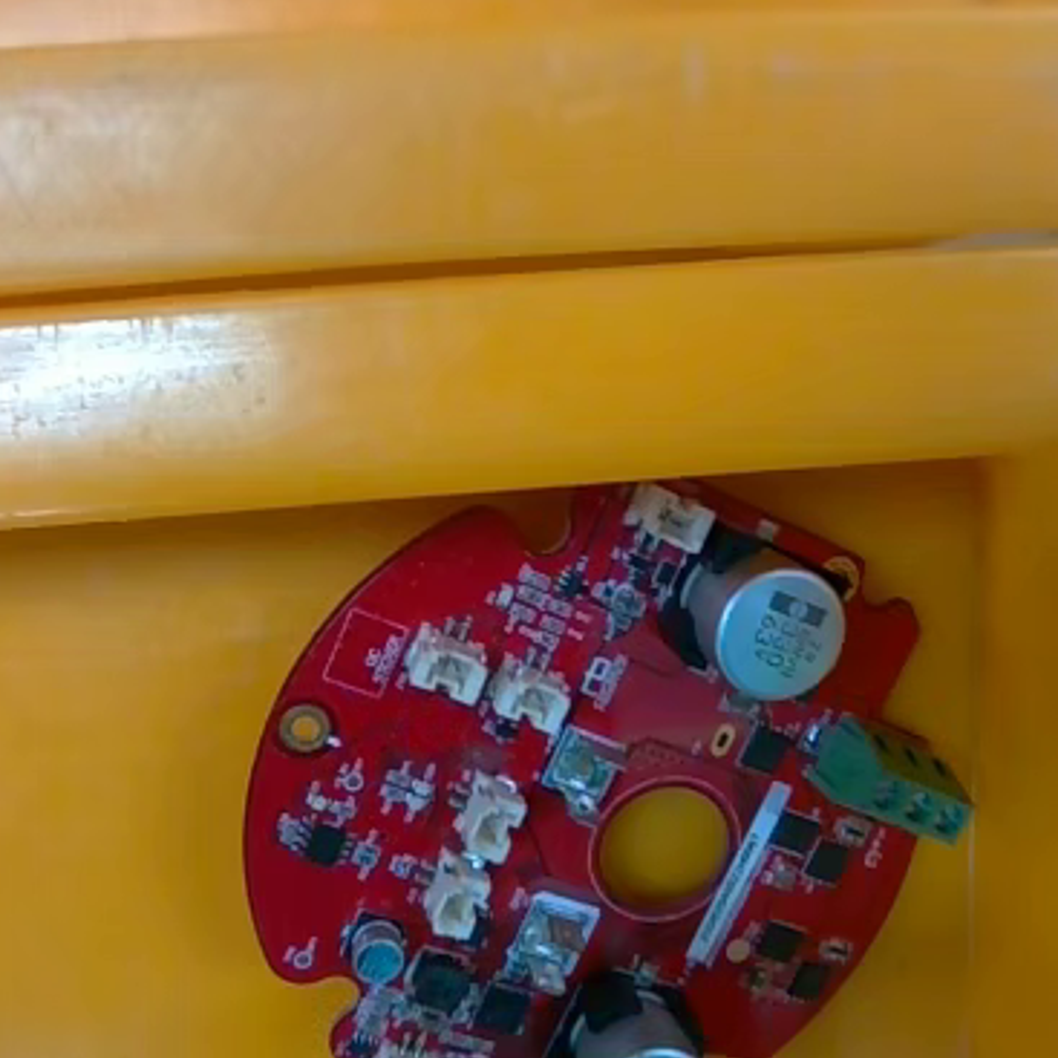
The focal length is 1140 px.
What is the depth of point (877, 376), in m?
0.08
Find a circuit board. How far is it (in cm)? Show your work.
Position in the image: (439, 794)
Opposite edges: (249, 800), (840, 808)
Size in pixels = sqrt((840 - 249)^2 + (808 - 800)^2) = 591 px
Real size ≈ 7.8 cm
Depth = focal length * real size / size in pixels = 1140 * 7.8 / 591 = 15.0 cm
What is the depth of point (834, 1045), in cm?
17.0
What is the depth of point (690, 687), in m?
0.15
